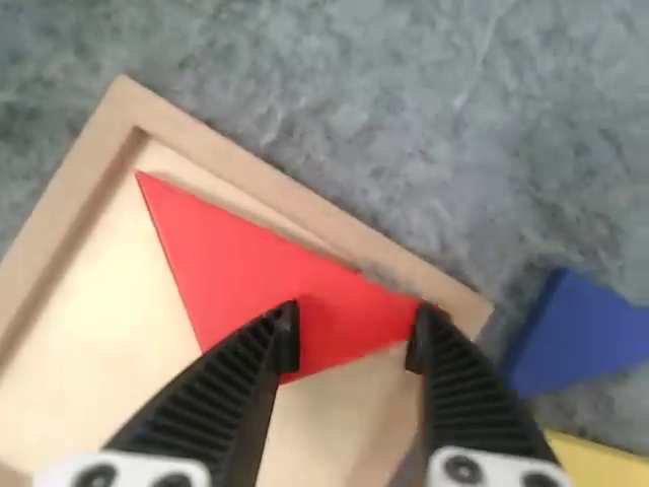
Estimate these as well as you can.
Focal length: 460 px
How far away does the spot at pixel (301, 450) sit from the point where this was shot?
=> Depth: 14.2 centimetres.
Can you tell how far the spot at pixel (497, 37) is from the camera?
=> It's roughly 14.4 centimetres from the lens.
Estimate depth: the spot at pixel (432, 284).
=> Its depth is about 13.9 centimetres.
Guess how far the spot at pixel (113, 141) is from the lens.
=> The spot at pixel (113, 141) sits about 12.8 centimetres away.
